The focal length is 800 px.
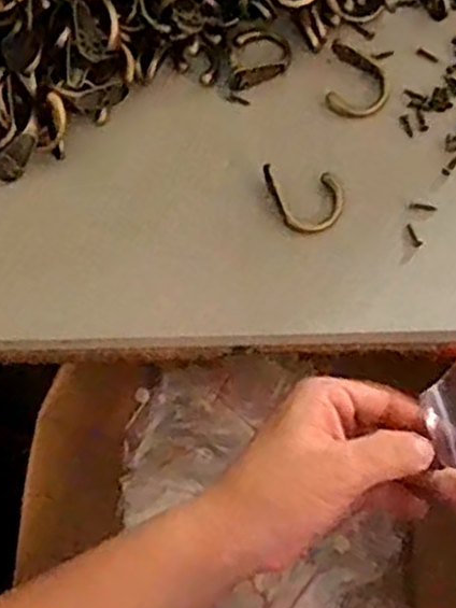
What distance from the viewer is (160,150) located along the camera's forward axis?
448 millimetres

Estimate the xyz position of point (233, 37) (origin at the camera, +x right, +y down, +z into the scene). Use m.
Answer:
(0.003, -0.155, 0.458)

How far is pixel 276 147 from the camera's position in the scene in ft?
1.431

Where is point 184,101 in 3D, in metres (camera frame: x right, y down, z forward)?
(-0.025, -0.117, 0.456)

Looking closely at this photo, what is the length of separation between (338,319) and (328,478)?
8.3 centimetres

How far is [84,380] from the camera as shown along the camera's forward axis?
46.8 cm

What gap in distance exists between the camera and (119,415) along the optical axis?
1.718 feet

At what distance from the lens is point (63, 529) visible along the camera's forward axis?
47.4 cm

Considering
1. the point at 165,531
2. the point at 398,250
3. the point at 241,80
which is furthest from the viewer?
the point at 241,80

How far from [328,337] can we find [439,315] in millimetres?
56

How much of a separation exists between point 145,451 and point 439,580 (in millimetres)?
202

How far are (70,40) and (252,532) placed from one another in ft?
0.908

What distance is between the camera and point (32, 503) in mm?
454

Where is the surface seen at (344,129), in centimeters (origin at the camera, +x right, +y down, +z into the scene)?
(6.4, -9.6, 43.8)

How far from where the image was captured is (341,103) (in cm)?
44.3

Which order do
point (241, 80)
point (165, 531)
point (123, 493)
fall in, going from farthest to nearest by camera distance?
1. point (123, 493)
2. point (241, 80)
3. point (165, 531)

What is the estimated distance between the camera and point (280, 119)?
0.444 meters

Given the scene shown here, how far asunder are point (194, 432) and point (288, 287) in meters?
0.171

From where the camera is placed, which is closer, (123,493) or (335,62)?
(335,62)

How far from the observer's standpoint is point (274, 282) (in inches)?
16.20

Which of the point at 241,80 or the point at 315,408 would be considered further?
the point at 241,80

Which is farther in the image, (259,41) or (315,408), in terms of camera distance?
(259,41)

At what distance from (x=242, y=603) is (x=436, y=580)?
0.395 ft
